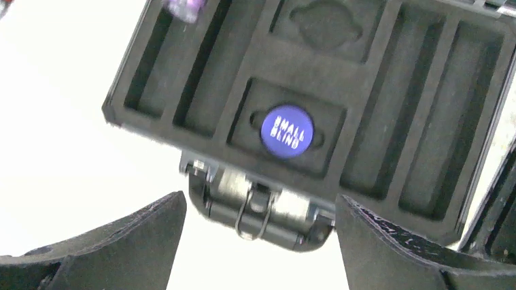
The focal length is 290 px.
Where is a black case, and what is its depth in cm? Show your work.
Pixel: (395, 67)
Edge pixels: (119, 125), (495, 125)
Apparent span = 495 - 119 = 376 px
Actual span ~ 32.9 cm
Distance from the camera = focal length * actual span / apparent span = 290 * 32.9 / 376 = 25.4 cm
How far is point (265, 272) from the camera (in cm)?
29.9
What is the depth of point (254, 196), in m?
0.275
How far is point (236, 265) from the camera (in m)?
0.302
